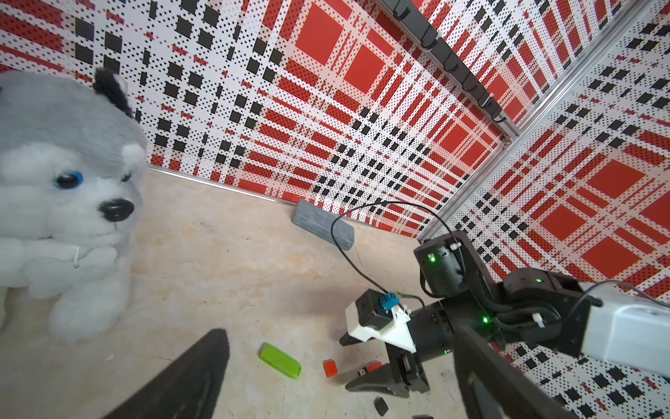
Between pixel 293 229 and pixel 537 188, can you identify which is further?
pixel 537 188

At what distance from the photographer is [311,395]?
31.2cm

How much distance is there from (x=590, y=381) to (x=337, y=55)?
2.906 ft

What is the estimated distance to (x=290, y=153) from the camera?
1.892 ft

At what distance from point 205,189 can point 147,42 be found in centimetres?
23.9

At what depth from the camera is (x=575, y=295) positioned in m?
0.233

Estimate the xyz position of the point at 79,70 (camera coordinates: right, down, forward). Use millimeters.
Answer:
(-405, -198, 365)

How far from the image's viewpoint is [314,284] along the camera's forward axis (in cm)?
45.3

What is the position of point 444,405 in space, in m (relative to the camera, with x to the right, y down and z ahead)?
(0.185, 0.326, 0.411)

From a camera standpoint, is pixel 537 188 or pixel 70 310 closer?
pixel 70 310

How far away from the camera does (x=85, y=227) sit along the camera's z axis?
170 mm

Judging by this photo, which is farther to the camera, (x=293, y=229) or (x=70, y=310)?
(x=293, y=229)

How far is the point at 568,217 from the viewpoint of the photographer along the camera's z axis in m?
0.634

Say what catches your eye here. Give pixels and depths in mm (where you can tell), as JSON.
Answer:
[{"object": "cover", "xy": [329, 368], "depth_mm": 346}, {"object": "red usb drive", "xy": [371, 367]}]

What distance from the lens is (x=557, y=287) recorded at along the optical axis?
0.251 meters

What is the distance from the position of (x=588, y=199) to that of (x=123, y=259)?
94.6 cm

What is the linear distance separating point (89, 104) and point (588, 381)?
960 millimetres

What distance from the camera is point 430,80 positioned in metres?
0.563
